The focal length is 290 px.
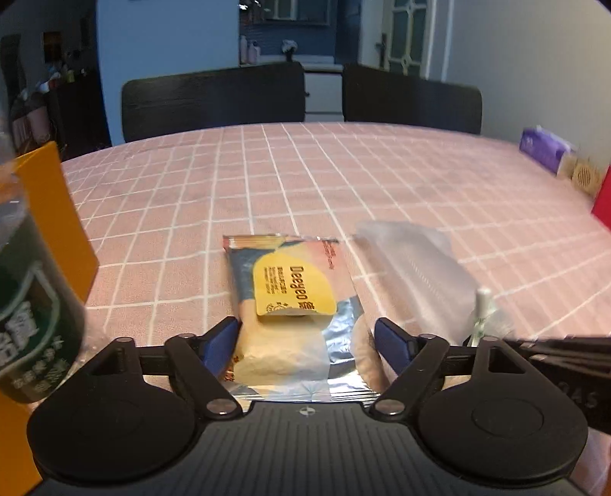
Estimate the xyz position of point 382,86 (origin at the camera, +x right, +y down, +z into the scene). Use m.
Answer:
(0.185, -0.392, 0.595)

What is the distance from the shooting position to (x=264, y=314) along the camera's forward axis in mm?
148

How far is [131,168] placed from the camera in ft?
1.21

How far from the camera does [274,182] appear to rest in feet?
1.06

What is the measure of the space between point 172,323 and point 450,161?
18.00 inches

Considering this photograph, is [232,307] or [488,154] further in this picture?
[488,154]

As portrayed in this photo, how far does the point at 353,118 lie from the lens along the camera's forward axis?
630 mm

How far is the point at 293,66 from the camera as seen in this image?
52.6 cm

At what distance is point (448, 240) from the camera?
249 mm

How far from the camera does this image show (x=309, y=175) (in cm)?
34.1

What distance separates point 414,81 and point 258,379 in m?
0.73

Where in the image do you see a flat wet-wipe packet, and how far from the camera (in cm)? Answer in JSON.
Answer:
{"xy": [286, 302], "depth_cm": 15.4}

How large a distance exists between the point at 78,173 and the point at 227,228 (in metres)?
0.37

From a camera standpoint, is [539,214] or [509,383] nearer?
[509,383]

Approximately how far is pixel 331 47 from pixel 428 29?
130.0 cm

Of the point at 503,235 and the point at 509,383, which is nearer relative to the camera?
the point at 509,383

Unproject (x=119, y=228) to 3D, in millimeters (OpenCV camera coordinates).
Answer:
(-195, -21, 253)

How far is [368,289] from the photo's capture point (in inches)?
7.88
